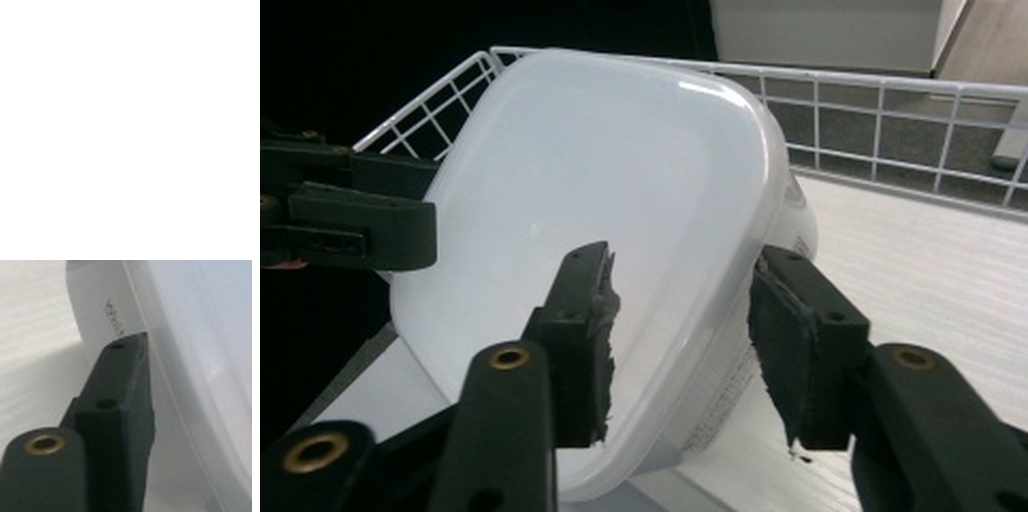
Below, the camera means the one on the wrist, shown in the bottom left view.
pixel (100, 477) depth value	85 millimetres
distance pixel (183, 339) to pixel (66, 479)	64 millimetres
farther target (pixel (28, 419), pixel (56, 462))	pixel (28, 419)
